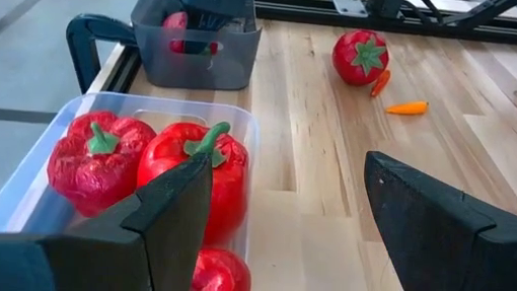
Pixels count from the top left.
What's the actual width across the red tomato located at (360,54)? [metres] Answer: 0.066 m or so.
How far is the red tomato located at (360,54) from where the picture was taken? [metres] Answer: The depth is 0.388 m.
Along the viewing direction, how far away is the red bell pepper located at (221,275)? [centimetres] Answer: About 15.5 cm from the camera.
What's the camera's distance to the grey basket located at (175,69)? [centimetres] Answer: That's 36.1 cm.
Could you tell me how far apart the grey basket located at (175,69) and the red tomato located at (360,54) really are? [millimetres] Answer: It's about 214 mm.
